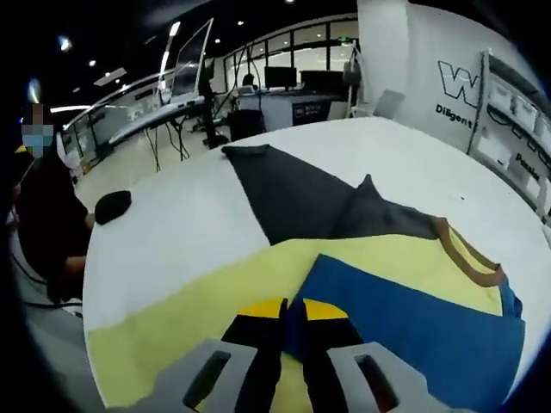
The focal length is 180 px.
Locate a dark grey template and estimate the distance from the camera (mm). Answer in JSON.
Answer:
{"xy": [297, 194], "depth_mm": 227}

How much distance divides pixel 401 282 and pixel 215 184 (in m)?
0.269

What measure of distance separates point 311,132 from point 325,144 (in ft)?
0.316

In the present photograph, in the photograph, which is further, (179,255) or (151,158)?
(151,158)

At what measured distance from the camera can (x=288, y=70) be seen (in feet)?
6.780

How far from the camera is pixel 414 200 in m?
0.220

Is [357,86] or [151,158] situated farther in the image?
[151,158]

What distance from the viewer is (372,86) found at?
162.6 cm

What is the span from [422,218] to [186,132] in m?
5.281

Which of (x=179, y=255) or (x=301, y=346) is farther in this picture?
(x=179, y=255)

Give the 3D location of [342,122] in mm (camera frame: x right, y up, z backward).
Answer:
(202, 332, -564)

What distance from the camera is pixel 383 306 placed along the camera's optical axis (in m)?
0.112

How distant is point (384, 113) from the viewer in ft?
5.067

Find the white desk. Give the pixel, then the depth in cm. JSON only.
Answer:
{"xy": [181, 224], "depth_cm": 19.8}

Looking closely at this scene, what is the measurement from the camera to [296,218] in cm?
19.3

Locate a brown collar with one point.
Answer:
(469,258)

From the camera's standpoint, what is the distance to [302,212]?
0.201 metres

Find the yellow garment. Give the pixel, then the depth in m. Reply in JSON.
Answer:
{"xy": [172, 323], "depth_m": 0.106}

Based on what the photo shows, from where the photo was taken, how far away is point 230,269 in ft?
0.483

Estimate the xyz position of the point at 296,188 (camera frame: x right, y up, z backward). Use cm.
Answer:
(1.5, 3.6, -23.8)

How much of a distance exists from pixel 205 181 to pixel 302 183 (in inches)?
6.16
